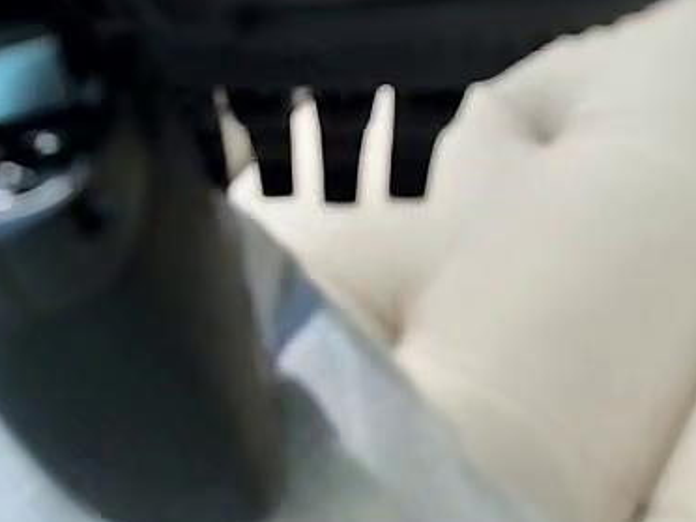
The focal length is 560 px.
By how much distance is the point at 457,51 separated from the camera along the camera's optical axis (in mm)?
66

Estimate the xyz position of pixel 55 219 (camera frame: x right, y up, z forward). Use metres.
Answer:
(-0.029, 0.004, 0.055)

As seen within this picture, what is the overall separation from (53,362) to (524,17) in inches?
2.62

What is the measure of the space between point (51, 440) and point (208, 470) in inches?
1.00

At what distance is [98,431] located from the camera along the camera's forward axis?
0.261 feet

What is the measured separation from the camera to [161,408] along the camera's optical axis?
0.083 meters

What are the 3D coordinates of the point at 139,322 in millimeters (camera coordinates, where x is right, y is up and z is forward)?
(-26, -8, 71)

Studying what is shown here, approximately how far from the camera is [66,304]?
0.205ft

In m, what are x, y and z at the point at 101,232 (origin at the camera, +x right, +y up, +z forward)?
(-0.026, 0.003, 0.060)

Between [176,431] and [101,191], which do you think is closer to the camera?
[101,191]

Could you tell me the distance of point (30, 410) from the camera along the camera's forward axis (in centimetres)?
7.4

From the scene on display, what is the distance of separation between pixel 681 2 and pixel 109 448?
0.560m

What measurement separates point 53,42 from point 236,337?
0.048 metres

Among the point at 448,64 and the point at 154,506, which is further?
the point at 154,506

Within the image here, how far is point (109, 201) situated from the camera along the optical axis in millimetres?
59

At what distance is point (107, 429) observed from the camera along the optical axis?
0.080 meters

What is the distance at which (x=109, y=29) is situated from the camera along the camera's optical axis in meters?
0.058

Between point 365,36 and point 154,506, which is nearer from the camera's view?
point 365,36

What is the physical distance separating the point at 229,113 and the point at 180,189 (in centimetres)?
3.0

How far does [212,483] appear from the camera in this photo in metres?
0.098

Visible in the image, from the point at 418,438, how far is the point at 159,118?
5.34 inches
